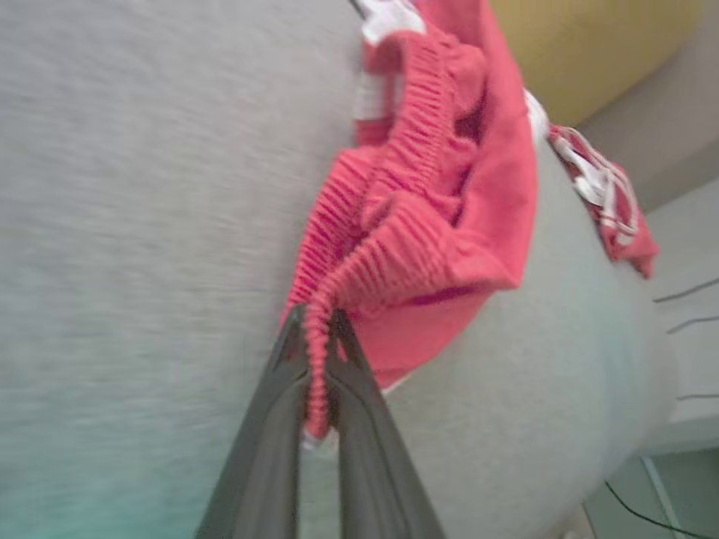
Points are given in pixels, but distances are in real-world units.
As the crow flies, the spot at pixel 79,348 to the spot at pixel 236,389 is 4.0 centimeters.
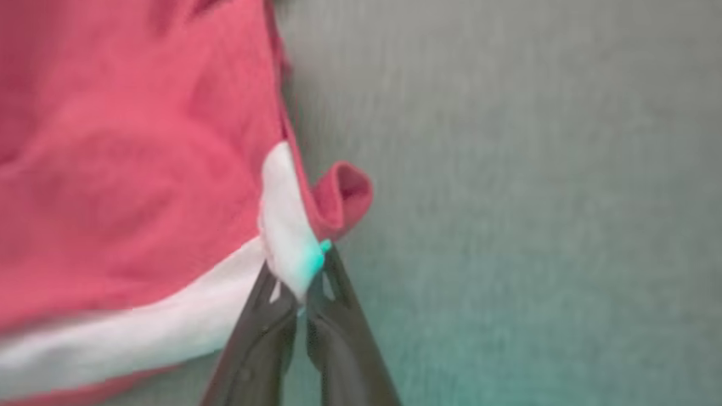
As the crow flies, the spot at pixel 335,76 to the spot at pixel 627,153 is 9.6 centimeters.
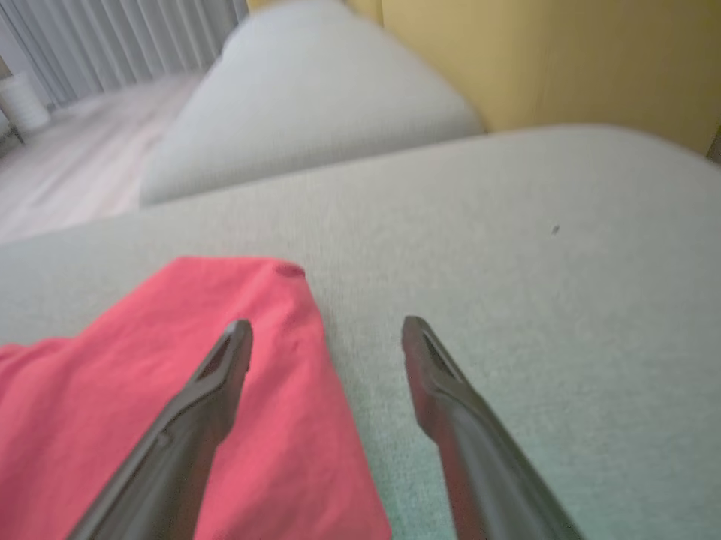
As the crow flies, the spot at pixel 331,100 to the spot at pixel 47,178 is 186.2 centimeters.
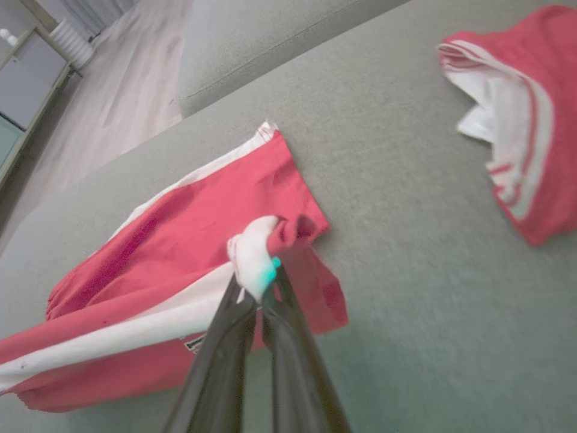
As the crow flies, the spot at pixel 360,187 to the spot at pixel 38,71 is 294.5 centimeters.
